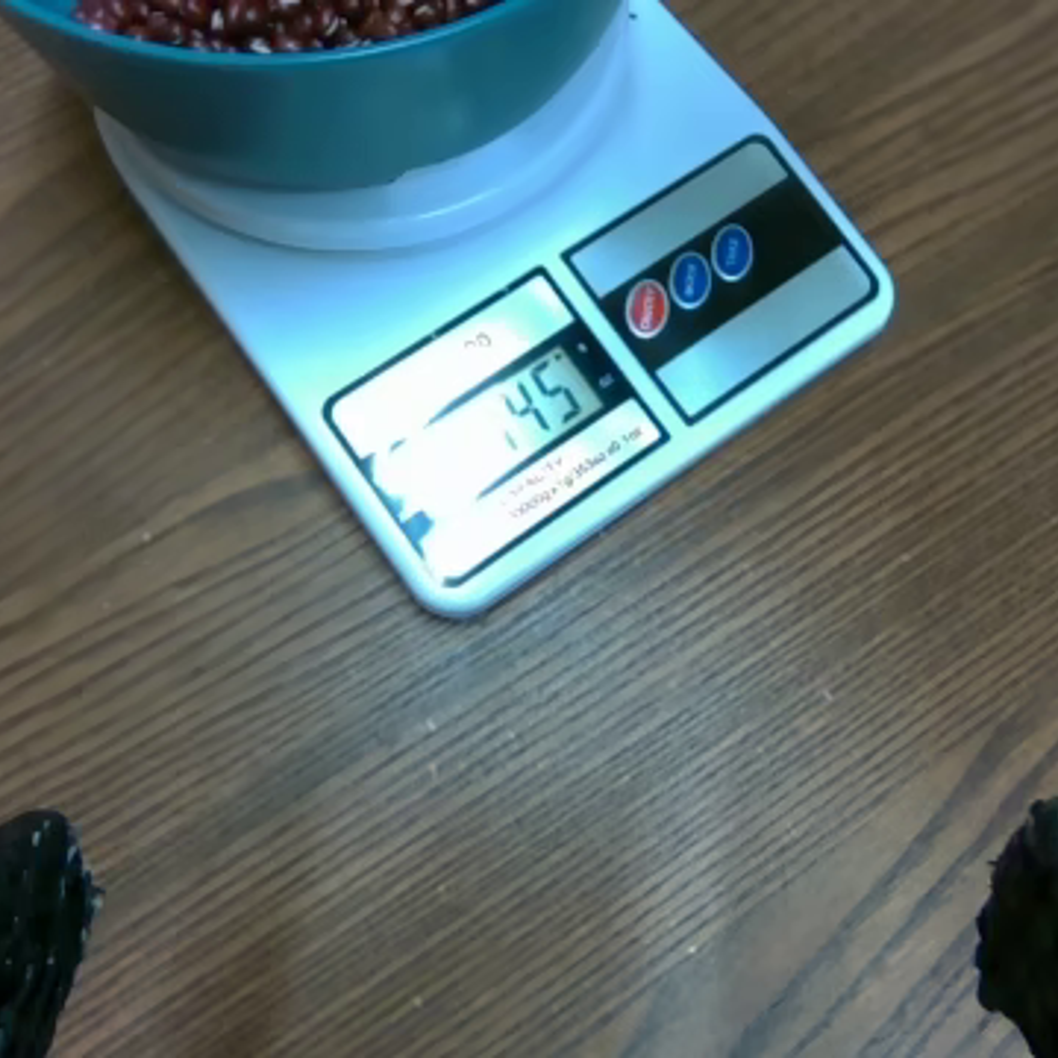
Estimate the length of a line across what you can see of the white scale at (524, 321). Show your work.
Actual size ≈ 15.2 cm
Edge pixels: (267, 383), (719, 64)
Size in pixels = √((719 − 267)² + (383 − 64)²) = 553 px
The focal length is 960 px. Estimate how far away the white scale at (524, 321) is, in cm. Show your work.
Depth = focal length × actual size ÷ size in pixels = 960 × 15.2 ÷ 553 = 26.4 cm
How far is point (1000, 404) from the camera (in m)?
0.263
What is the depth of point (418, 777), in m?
0.229
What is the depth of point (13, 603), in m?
0.237
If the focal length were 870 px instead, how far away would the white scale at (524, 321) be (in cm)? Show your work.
Depth = focal length × actual size ÷ size in pixels = 870 × 15.2 ÷ 553 = 23.9 cm
